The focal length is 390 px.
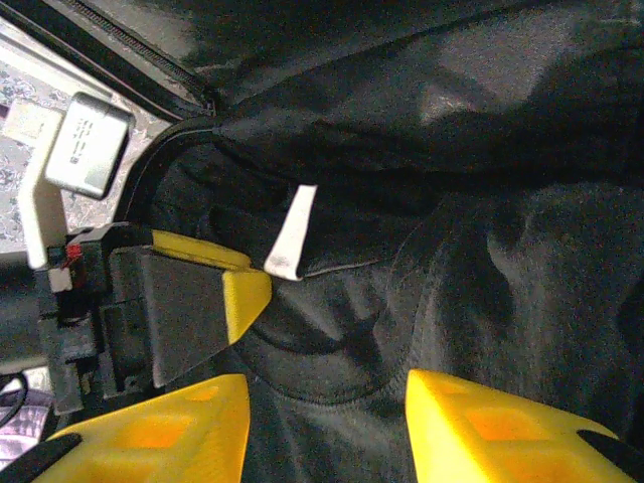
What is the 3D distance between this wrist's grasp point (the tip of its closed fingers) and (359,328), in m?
0.082

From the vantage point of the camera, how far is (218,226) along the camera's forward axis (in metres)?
0.248

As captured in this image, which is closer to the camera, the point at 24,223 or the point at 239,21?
the point at 24,223

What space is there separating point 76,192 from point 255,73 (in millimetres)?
130

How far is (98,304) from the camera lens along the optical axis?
16.4 cm

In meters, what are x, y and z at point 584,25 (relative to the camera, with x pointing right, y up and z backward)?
(0.082, 0.068, -0.123)

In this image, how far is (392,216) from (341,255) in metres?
0.034

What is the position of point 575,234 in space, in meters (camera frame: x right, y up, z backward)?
(0.085, 0.002, -0.131)

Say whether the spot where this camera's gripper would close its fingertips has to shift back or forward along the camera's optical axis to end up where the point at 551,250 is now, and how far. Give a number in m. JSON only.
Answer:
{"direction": "forward", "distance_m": 0.040}

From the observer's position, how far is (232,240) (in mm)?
242

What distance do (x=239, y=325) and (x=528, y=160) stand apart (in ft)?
0.485

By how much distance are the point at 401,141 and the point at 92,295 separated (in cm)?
15.6

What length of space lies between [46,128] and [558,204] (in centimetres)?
20.1

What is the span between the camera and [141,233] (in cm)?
21.0

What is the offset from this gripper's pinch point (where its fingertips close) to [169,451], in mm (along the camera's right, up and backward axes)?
(-25, 3, 34)

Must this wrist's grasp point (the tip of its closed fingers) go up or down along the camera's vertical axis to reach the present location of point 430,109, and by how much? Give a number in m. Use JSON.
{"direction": "up", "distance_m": 0.092}

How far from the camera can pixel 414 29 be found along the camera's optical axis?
0.159 m

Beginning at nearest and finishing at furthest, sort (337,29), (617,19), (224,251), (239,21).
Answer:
1. (617,19)
2. (337,29)
3. (239,21)
4. (224,251)

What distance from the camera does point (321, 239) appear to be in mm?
199

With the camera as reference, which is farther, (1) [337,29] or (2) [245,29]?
(2) [245,29]

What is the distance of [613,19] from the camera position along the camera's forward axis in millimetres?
118

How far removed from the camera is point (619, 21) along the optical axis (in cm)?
11.8

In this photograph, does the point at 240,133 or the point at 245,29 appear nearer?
the point at 245,29

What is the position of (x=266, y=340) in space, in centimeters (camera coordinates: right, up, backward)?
(-2.9, -5.0, -19.8)

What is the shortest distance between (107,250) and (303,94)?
123mm

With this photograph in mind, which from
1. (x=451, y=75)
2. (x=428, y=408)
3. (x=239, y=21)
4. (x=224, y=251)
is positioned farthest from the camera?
(x=224, y=251)

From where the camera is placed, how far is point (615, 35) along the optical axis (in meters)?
0.120
